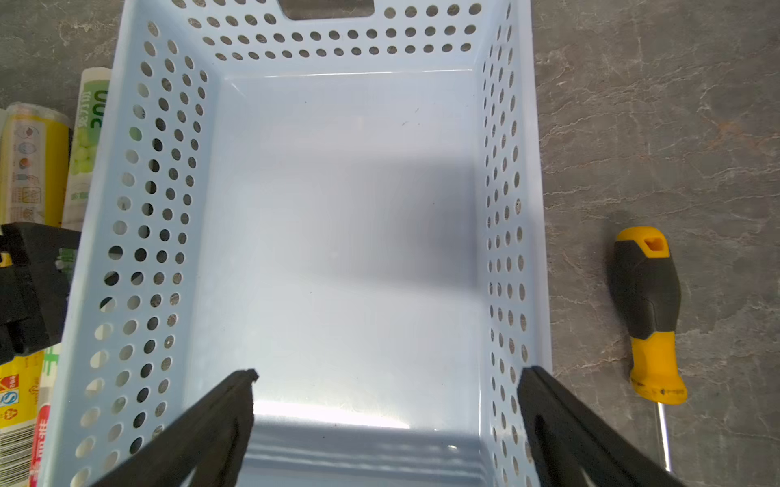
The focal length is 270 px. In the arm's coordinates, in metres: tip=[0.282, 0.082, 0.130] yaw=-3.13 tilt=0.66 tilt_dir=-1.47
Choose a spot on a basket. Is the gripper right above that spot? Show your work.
Basket: at (315, 222)
Spot straight below the gripper: (396, 338)
Gap right in the picture ≈ -0.069 m
Gap up in the picture ≈ 0.086 m
Picture right, in the arm's axes = (cos(yaw), sin(yaw)) = (cos(-3.13), sin(-3.13)) = (-1.000, -0.012)
Picture up, in the arm's axes = (-sin(yaw), cos(yaw)) = (0.012, -1.000)
Move = gap right × picture right + gap up × picture up = -0.069 × (-1.000, -0.012) + 0.086 × (0.012, -1.000) = (0.070, -0.085) m
Target = tip + move = (0.282, 0.082) + (0.070, -0.085) = (0.352, -0.003) m
Distance to move = √(0.070² + (-0.085)²) = 0.110 m
Lined up (within 0.02 m)? 0.110 ≥ 0.02, so no
